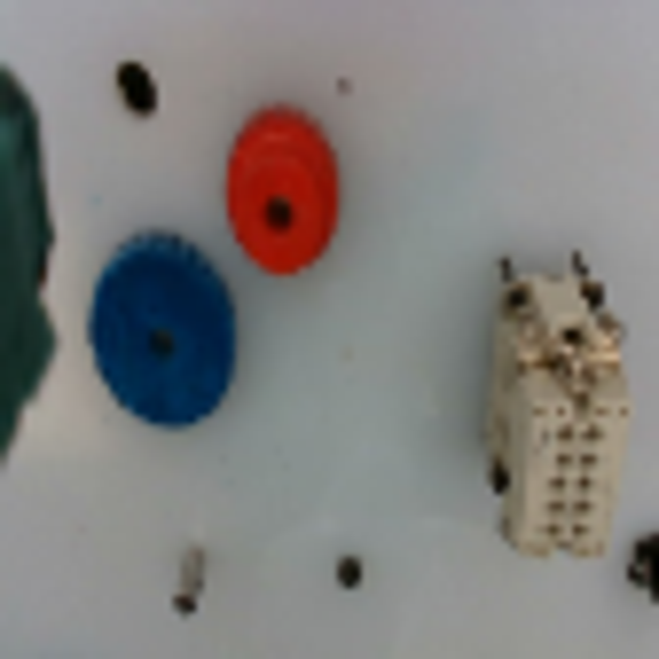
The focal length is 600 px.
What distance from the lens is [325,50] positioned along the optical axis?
248 mm

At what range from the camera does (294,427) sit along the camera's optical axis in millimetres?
306

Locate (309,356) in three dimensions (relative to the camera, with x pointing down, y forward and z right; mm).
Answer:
(13, 292, -11)

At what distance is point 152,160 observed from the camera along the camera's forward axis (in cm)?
27.1

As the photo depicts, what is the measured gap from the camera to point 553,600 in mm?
341

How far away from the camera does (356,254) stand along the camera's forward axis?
276 mm

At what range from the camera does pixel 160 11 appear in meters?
0.244

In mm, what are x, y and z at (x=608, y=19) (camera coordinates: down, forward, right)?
(-141, 239, 125)

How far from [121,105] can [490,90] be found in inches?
6.82

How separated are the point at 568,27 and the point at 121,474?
32.9 cm

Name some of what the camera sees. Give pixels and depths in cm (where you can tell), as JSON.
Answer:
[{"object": "blue gear", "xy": [160, 333], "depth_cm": 28.9}, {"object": "beige block", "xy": [560, 396]}, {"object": "red gear", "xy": [278, 184], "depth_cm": 25.1}]

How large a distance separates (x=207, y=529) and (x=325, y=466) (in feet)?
0.281

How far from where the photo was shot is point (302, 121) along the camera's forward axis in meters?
0.252

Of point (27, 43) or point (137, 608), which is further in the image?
point (137, 608)

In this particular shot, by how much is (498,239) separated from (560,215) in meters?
0.033

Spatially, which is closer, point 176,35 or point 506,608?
point 176,35

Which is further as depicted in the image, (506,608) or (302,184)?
(506,608)

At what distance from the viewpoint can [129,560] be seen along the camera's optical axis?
354 mm
